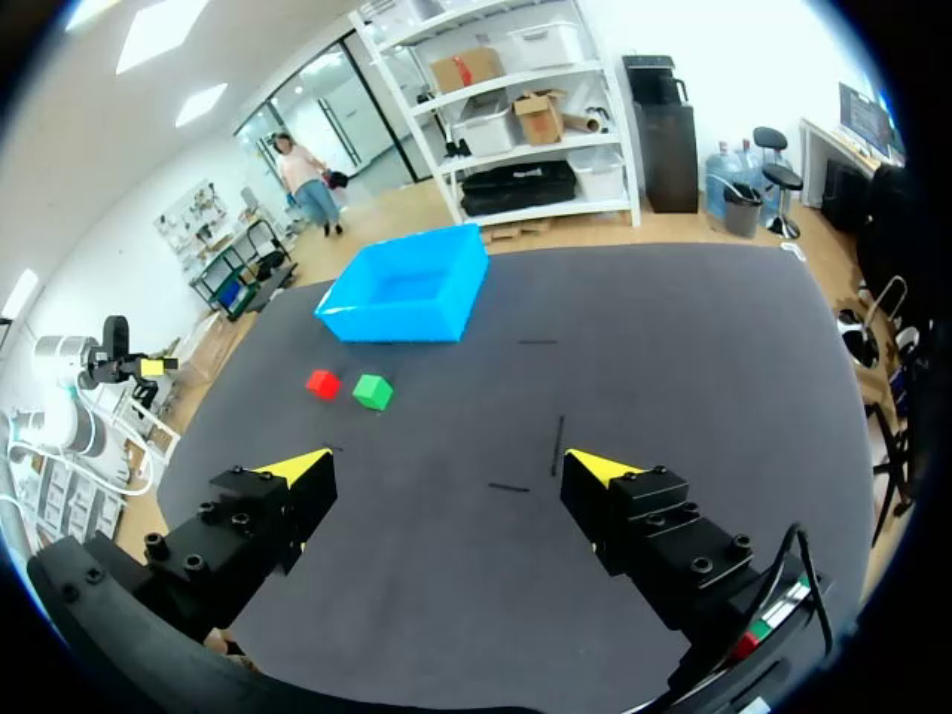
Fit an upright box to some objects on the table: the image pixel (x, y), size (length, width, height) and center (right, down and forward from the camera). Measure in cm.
1. green cube: [371, 391], [3.6, 3.4, 2.8], [-11.9, 4.7, 36.0] cm

